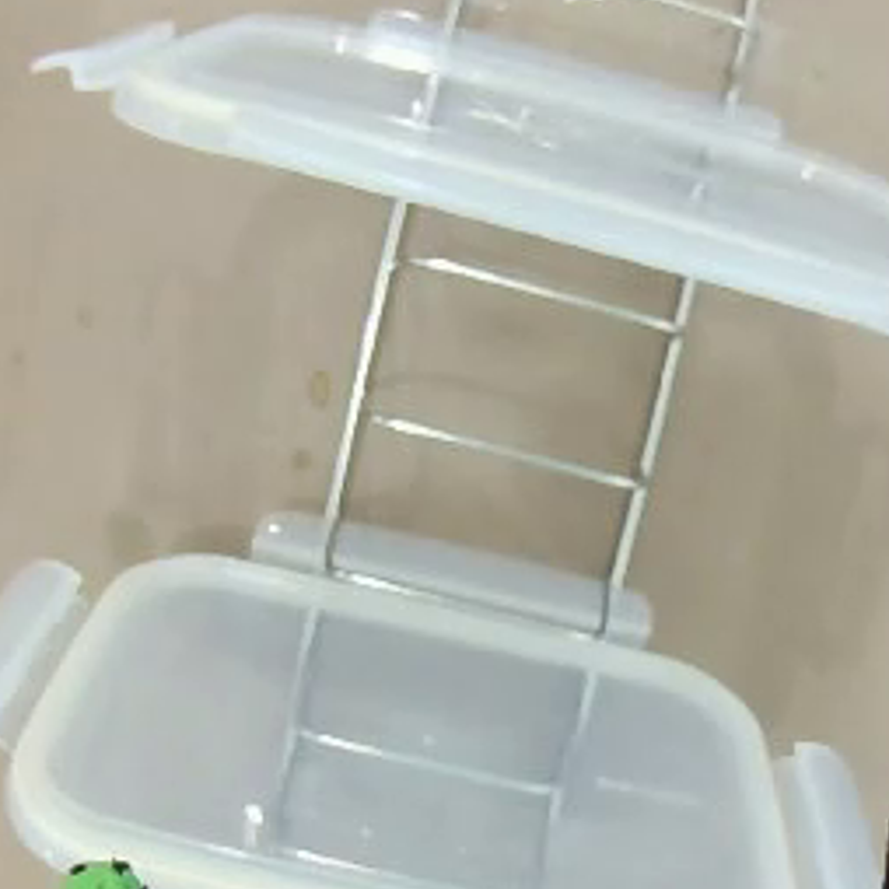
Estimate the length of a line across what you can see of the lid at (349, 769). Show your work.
Physical span ≈ 18.5 cm
Edge pixels: (39, 700), (787, 868)
Span in the image = √((787 - 39)² + (868 - 700)²) = 767 px
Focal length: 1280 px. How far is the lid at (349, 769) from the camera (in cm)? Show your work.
Depth = focal length · physical span / span in the image = 1280 · 18.5 / 767 = 30.9 cm
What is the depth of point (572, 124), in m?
0.341
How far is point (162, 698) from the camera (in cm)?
30.2
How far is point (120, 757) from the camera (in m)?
0.279
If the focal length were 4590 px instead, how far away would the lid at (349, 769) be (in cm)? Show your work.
Depth = focal length · physical span / span in the image = 4590 · 18.5 / 767 = 110.7 cm
